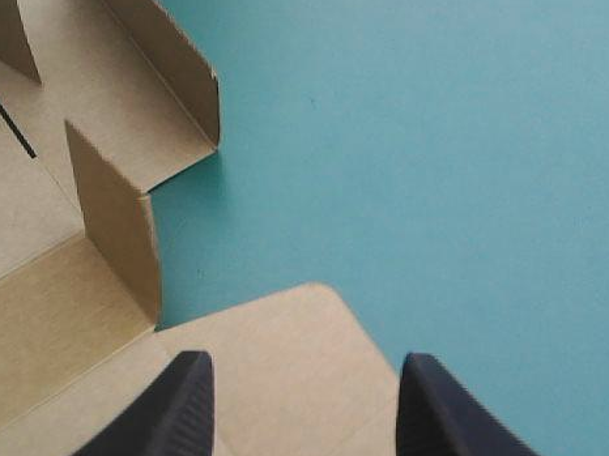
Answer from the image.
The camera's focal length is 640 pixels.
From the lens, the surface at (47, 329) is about 37.8 centimeters away.
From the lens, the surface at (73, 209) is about 41.8 centimeters away.
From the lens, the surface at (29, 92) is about 45.8 centimeters away.
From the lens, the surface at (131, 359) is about 37.3 centimeters away.
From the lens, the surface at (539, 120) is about 47.4 centimeters away.
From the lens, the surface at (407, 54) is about 49.7 centimeters away.
